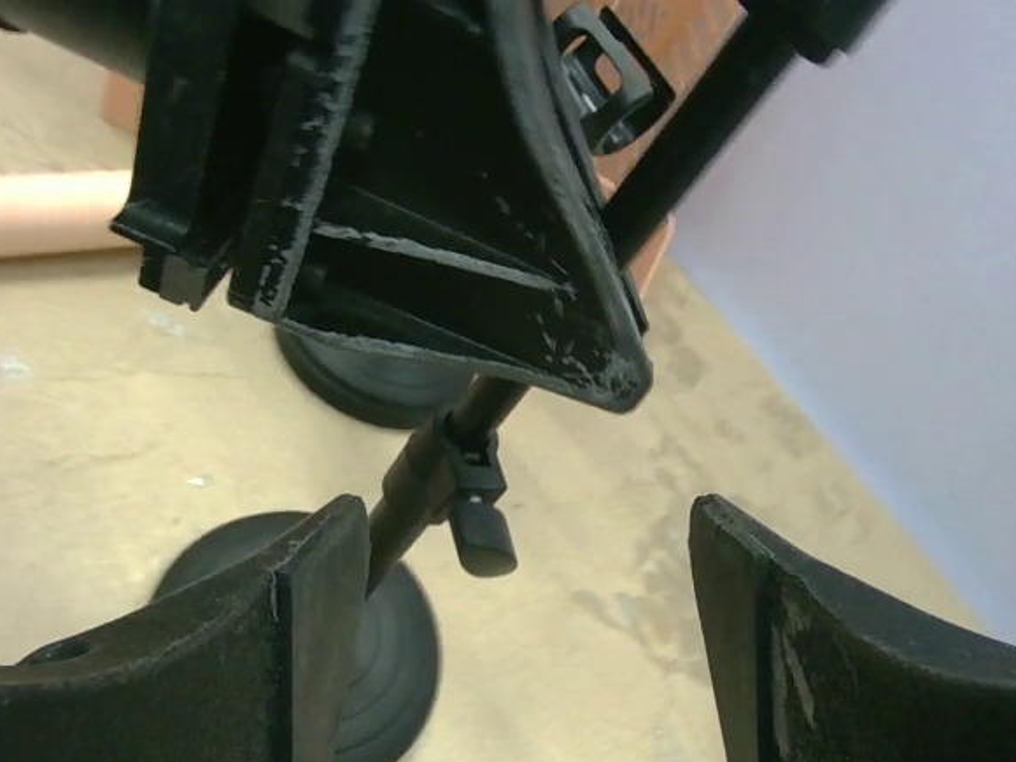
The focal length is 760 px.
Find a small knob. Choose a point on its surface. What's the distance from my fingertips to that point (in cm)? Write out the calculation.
Where the fingertips would meet: pixel (529, 510), depth: about 15.0 cm
Small knob: pixel (479, 526), depth: about 18.4 cm
Ahead = object depth - fingertip depth = 18.4 - 15.0 = 3.4 cm
Right of the fingertips: about -1.3 cm
Down from the fingertips: about 0.7 cm
Total distance = sqrt(ahead^2 + right^2 + down^2) = sqrt(3.4^2 + (-1.3)^2 + 0.7^2) = 3.7 cm
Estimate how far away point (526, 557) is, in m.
0.380
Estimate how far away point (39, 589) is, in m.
0.258
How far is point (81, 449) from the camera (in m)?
0.295
